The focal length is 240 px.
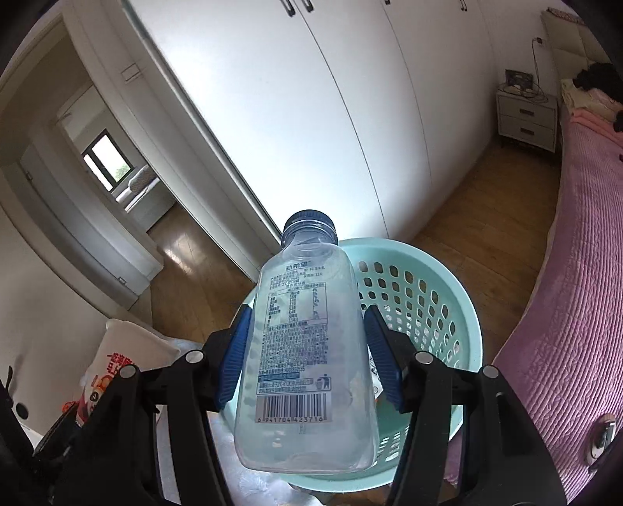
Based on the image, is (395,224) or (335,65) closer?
(335,65)

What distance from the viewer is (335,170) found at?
0.656 m

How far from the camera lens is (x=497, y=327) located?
66.4 cm

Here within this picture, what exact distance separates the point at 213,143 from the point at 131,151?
195.51 inches

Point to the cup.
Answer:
(120, 362)

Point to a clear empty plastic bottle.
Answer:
(307,350)

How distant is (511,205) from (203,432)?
1.467m

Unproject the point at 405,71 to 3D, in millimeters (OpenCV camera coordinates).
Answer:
(338, -654, 627)

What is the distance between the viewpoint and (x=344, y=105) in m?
0.576

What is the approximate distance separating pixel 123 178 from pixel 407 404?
5.660m

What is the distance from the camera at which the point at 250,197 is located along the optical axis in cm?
58.5

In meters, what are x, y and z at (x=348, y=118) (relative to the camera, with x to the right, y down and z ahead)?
(0.107, -0.383, 0.604)

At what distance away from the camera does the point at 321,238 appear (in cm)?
15.0

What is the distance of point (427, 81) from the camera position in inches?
27.66

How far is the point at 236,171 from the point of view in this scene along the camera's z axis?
531 mm

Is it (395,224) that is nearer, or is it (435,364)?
(435,364)

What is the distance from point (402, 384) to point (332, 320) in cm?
4.0

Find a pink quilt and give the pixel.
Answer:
[576,273]

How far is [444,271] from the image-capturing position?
0.201 m

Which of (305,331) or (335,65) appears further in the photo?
(335,65)
